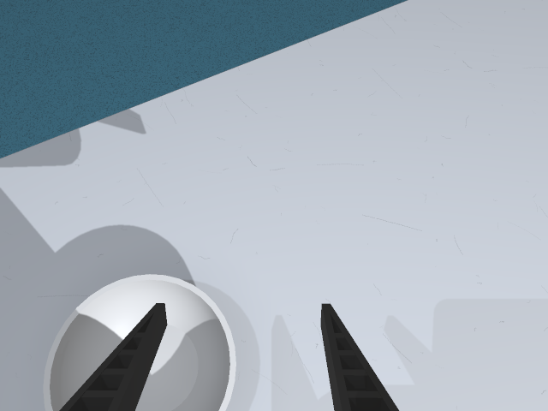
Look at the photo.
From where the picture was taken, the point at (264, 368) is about 232 millimeters away.
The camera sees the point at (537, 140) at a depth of 302 millimeters.
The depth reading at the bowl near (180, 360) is 228 millimeters.
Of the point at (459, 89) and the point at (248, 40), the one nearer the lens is the point at (459, 89).
